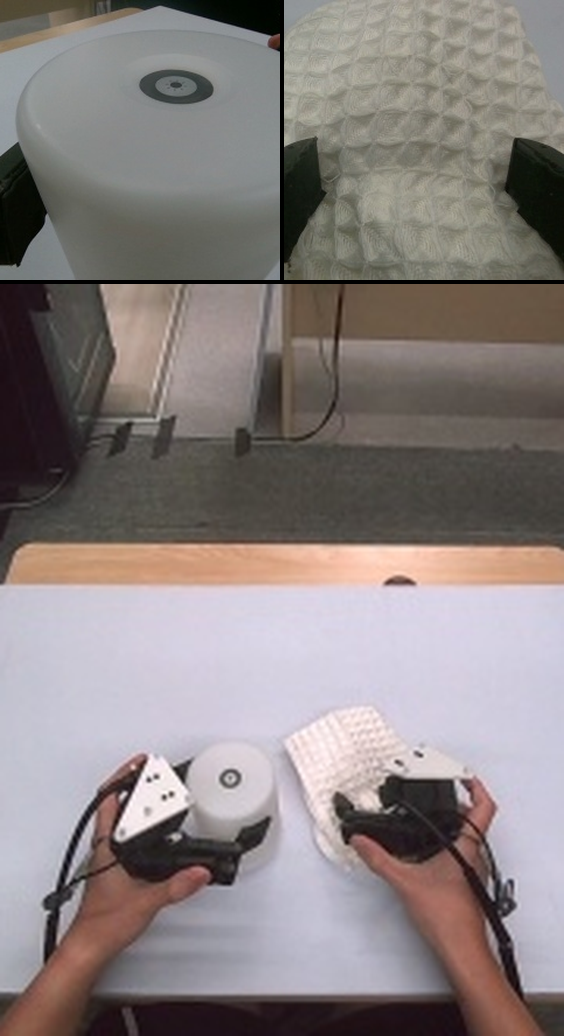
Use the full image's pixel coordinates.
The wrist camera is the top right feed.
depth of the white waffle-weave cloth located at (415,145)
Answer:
10.2 centimeters
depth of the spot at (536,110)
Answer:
12.4 centimeters
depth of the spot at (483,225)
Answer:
9.0 centimeters
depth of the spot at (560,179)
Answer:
7.8 centimeters
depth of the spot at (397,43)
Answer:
11.8 centimeters
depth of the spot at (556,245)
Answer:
8.1 centimeters
